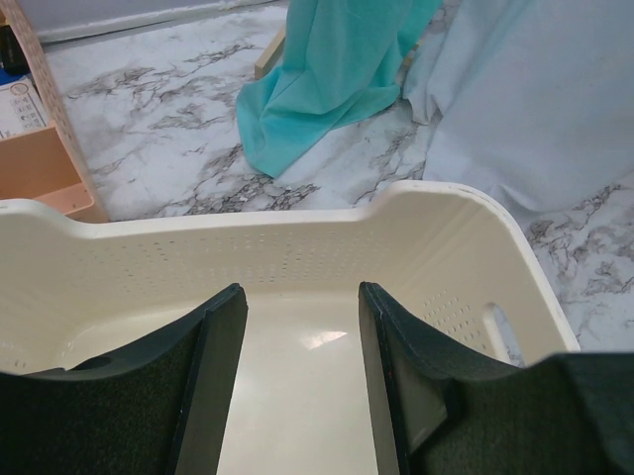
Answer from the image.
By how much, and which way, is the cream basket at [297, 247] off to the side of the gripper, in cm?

left by 0.9 cm

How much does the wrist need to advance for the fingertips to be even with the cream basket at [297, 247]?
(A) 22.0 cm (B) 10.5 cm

B

